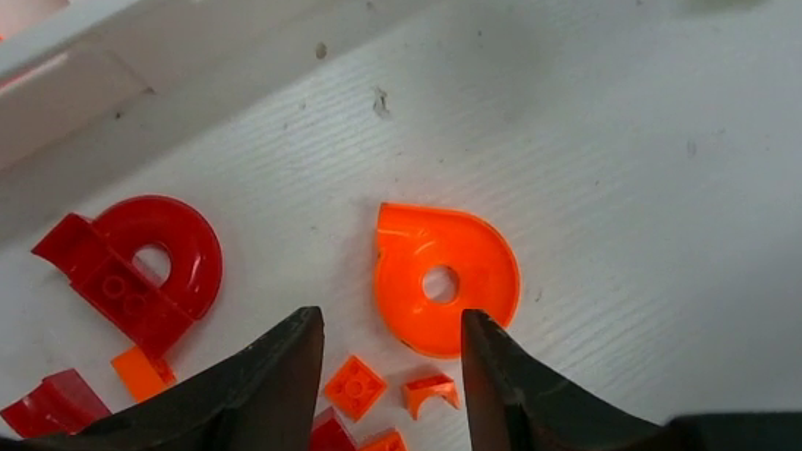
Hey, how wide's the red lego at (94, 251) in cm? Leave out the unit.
4.6

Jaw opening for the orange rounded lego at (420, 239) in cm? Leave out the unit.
4.8

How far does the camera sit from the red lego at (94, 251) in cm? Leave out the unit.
16.9

